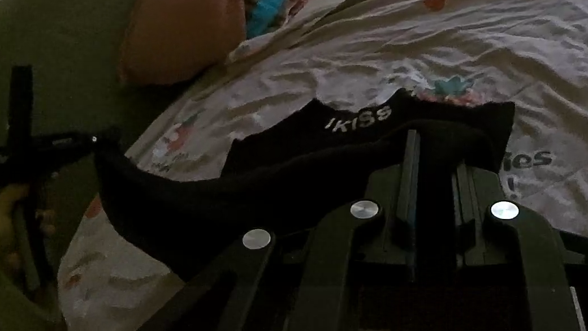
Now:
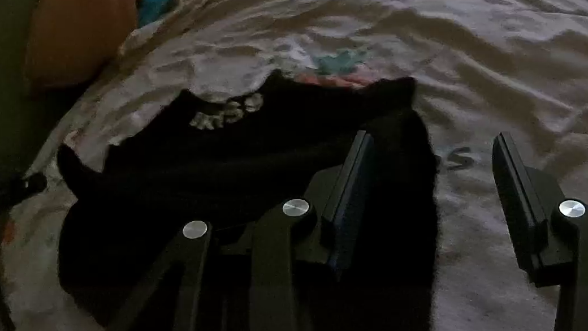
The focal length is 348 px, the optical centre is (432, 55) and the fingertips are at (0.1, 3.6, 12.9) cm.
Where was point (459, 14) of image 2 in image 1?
[544, 55]
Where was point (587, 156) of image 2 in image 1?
out of view
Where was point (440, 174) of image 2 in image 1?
[526, 167]
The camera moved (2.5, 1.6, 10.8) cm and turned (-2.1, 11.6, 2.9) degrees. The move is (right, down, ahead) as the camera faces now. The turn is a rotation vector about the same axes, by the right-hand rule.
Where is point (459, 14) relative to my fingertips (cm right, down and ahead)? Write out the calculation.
In image 1: (544, 55)
Lens distortion: small
Without the rotation = (544, 55) rotated by (2.1, -11.6, -2.9) degrees = (470, 39)
Parallax in y = 39 − 14 = 25 px
Pixels from centre = 39 − 55 = -16 px
Depth = (focal length × move down − pixels from centre × move ahead) / parallax = (348 × 1.6 − (-16) × 10.8) / 25 = (556.8 − (-172.8)) / 25 = 729.6 / 25 = 29.2 cm
Right of the camera = (x − centre x) × depth / focal length = (459 − 432) × 29.2 / 348 = 2.3 cm
Down from the camera = (y − centre y) × depth / focal length = (14 − 55) × 29.2 / 348 = -3.4 cm
From the fingertips = (right, down, depth) − fingertips = (2.3, -3.4, 29.2) − (0.1, 3.6, 12.9) = (2.2, -7.0, 16.3) cm
Between the fingers? no
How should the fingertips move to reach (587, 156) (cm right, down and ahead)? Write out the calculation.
In image 1: out of view, so can't triangulate
Depth by eye ≈ 16.8 cm
Right of the camera ≈ 8.3 cm
Down from the camera ≈ 5.4 cm
From the fingertips = (right, down, depth) − fingertips = (8.3, 5.4, 16.8) − (0.1, 3.6, 12.9) = (8.2, 1.8, 3.9) cm
Between the fingers? no
